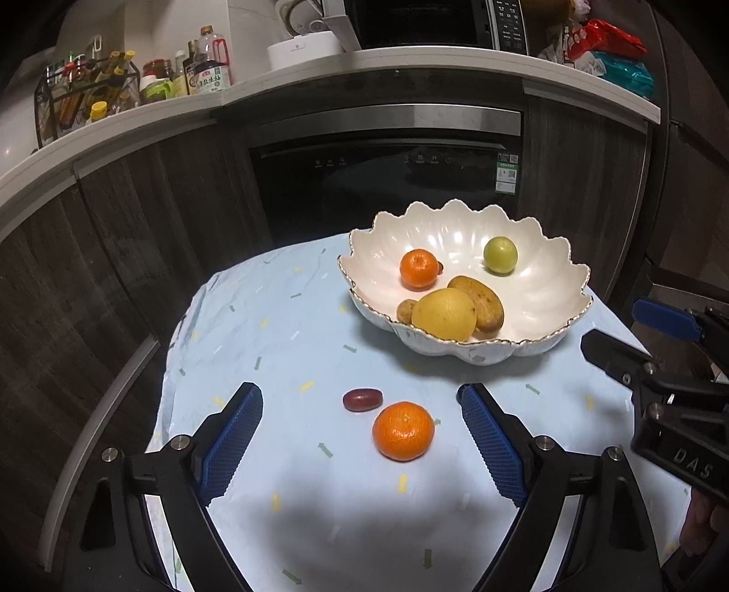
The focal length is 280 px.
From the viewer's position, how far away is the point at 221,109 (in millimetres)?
459

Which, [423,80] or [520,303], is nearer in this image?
[520,303]

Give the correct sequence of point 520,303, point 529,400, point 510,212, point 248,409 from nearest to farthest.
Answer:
1. point 248,409
2. point 529,400
3. point 520,303
4. point 510,212

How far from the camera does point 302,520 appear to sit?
0.157m

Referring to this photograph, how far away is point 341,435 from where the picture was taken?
0.696 feet

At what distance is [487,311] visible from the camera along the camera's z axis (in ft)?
0.827

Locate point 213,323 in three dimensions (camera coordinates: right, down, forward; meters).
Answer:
(-0.192, 0.018, 0.330)

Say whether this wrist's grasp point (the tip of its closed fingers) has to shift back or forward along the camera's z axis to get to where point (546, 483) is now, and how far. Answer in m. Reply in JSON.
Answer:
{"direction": "back", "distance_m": 0.080}

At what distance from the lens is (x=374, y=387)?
0.808 feet

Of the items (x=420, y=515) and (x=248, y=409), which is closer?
(x=248, y=409)

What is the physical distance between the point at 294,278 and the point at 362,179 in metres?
0.293

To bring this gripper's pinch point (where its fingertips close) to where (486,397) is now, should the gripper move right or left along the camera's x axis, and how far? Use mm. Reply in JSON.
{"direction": "right", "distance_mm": 49}

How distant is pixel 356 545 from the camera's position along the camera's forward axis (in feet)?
0.461

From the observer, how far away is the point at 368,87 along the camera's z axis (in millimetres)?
405

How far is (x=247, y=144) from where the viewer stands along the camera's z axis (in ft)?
1.750

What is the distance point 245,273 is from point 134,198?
257 millimetres

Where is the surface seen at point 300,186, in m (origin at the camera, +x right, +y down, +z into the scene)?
(-0.138, -0.283, 0.586)

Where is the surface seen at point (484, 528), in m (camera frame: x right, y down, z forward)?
(0.086, 0.152, 0.136)

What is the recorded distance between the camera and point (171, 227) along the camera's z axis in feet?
1.415

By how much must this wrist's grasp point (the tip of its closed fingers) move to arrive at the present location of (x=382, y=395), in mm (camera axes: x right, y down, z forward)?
(19, 39, 102)

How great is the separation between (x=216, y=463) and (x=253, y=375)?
0.690 ft

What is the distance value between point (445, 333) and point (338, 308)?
14.6cm

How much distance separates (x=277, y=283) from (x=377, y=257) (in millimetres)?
148

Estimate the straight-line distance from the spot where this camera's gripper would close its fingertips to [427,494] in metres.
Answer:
0.116

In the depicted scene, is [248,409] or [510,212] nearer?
[248,409]

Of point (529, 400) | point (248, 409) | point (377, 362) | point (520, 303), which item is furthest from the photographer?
point (520, 303)

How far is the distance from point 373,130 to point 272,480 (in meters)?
0.569
